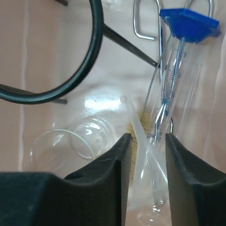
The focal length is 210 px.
The estimated distance from the blue-capped graduated tube near [189, 24] to point [171, 48] is 5.1 centimetres.
Point [183, 186] and point [212, 80] sit about 15.0 centimetres from each other.
A string stretched from point [214, 101] to point [47, 67] would measure 17.2 centimetres.
As for point [214, 101] and point [90, 168], the farther away is point [214, 101].
With the blue-capped graduated tube near [189, 24] set to zero depth, point [47, 67] sits at 7.4 centimetres.
Between point [183, 186] and point [212, 80], the one that comes first in depth is point [183, 186].
